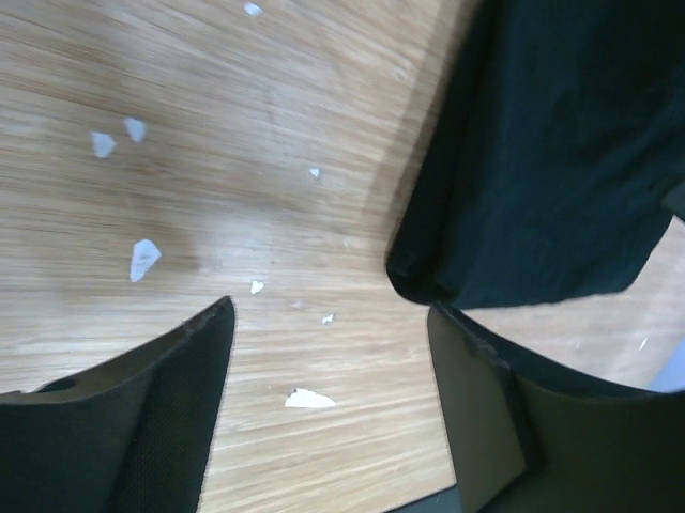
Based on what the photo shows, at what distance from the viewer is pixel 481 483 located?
0.326ft

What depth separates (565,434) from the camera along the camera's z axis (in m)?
0.064

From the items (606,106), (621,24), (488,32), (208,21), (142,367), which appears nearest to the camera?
(142,367)

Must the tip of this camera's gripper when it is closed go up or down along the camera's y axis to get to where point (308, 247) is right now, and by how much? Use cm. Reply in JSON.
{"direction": "up", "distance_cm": 2.3}

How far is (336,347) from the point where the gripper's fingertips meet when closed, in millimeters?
74

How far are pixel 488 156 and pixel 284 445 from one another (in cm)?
18.3

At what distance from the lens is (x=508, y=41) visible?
0.531ft

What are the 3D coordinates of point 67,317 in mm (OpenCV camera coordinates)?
(-93, 20, 140)

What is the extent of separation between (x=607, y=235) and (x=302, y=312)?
234mm

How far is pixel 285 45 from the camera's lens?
0.450ft

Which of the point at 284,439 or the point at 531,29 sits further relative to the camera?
the point at 284,439

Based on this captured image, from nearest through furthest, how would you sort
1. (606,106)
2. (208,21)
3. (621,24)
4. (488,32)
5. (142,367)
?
(142,367) → (208,21) → (488,32) → (621,24) → (606,106)

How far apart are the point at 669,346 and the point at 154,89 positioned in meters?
0.723

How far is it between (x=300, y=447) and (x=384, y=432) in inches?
2.71

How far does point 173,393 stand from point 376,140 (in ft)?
0.404

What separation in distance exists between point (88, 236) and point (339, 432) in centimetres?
18.5

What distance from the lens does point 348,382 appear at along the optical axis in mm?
237

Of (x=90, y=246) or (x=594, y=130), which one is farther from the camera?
(x=594, y=130)

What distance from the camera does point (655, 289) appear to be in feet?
1.458

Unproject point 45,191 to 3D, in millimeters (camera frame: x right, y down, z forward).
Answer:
(-86, -19, 120)

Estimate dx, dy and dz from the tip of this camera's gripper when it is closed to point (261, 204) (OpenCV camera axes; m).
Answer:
(-0.028, -0.039, 0.010)

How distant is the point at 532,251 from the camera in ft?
0.815

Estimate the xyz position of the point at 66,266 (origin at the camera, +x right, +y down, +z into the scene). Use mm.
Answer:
(-88, 2, 132)

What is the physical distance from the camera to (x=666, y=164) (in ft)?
0.960

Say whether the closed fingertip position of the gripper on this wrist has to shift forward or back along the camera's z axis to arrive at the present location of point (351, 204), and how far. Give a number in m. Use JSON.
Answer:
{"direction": "forward", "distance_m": 0.032}

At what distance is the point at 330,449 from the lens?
259mm
